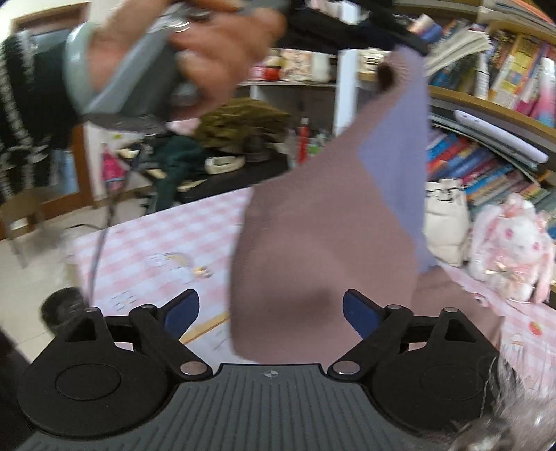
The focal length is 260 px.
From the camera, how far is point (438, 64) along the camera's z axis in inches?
12.92

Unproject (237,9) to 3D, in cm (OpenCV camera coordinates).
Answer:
(-1.9, -12.7, 10.7)

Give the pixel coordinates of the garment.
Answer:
(323, 249)

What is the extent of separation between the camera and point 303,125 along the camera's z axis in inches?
26.79

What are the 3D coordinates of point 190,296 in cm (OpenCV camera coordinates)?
(-3.8, 3.1, 11.8)

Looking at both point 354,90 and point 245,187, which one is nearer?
point 354,90

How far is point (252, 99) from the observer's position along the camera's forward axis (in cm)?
81.7

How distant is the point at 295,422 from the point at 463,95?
22.42 inches

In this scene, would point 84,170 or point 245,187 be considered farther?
point 84,170

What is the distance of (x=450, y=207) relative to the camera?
1.472 ft

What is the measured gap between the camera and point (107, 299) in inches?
11.78

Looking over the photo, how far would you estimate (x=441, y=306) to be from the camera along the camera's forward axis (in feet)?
1.00

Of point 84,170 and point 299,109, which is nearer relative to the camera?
point 299,109

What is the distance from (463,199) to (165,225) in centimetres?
63.7

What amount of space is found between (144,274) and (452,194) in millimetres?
615

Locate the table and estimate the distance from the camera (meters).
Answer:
(167,235), 0.456 meters

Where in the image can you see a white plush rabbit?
(511, 249)

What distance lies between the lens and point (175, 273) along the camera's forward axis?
36.5cm

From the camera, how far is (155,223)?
49.5 centimetres

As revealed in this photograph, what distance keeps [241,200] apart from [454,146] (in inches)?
20.78
